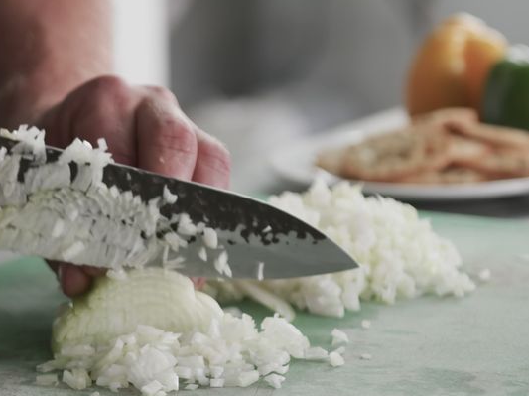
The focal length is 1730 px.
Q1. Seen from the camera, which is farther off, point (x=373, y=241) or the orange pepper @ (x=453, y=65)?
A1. orange pepper @ (x=453, y=65)

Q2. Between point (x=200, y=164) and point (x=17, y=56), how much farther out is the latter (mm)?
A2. 127

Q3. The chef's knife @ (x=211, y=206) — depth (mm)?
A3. 722

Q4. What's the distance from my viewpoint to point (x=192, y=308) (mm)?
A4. 714

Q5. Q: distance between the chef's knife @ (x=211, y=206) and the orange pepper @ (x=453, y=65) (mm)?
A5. 457

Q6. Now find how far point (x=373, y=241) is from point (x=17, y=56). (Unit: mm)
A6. 212

